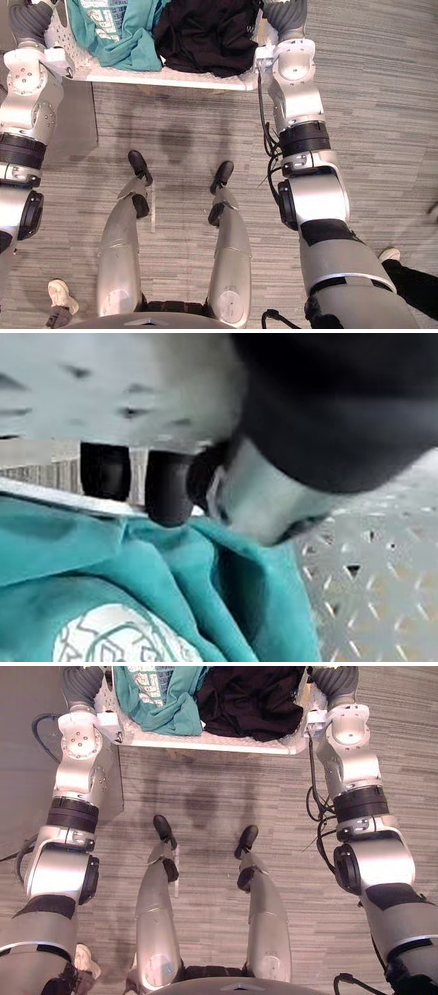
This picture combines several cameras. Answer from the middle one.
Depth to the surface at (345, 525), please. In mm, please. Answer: About 216 millimetres from the camera.
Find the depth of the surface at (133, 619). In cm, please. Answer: The depth is 14.8 centimetres.
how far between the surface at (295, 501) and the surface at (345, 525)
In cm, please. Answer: Around 13.7 centimetres, point to point.
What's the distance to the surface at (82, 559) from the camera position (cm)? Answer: Its depth is about 13.5 centimetres.
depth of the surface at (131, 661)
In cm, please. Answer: The depth is 14.2 centimetres.
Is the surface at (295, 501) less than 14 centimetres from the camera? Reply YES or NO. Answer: YES.
